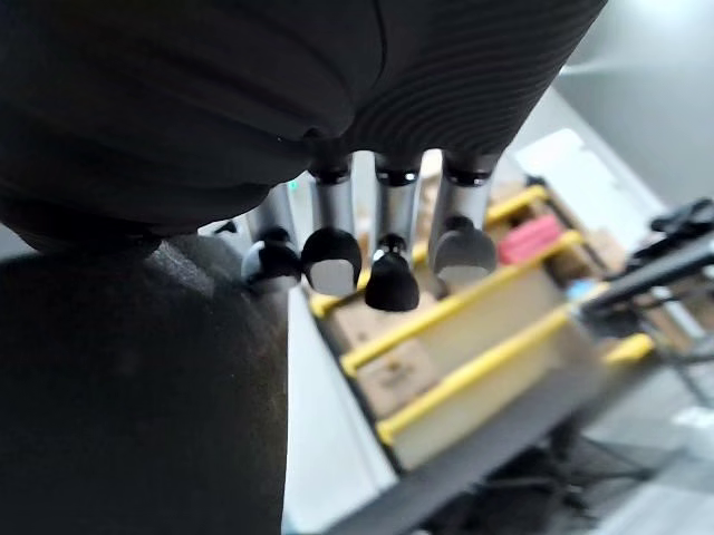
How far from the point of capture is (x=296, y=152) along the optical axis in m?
0.066

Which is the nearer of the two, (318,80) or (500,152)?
(318,80)

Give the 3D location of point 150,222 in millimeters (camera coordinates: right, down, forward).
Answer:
(-41, -12, 70)

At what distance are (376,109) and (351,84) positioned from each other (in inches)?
0.65

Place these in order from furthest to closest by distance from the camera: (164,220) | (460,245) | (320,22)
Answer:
1. (460,245)
2. (164,220)
3. (320,22)

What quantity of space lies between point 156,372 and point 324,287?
6.9 cm

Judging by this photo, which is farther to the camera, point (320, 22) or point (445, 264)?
point (445, 264)

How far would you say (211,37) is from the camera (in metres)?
0.041

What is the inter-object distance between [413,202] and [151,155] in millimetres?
97

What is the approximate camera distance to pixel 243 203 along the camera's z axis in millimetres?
84

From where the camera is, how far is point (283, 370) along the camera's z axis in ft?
0.355

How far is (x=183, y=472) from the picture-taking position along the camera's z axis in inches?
2.52

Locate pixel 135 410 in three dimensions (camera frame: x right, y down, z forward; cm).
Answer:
(-5.5, 3.3, 8.6)

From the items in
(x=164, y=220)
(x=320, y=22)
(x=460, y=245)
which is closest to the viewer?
(x=320, y=22)

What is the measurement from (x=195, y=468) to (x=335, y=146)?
87 millimetres

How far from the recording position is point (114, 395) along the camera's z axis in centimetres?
8.4

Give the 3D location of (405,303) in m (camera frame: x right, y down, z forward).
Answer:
(0.024, 0.009, 0.141)

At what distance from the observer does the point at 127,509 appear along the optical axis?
55 millimetres

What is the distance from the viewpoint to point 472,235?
0.366 ft

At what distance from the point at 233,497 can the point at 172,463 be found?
1.8 cm

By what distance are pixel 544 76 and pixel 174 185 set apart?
0.071 m

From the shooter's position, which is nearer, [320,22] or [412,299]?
[320,22]

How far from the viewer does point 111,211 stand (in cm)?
6.2
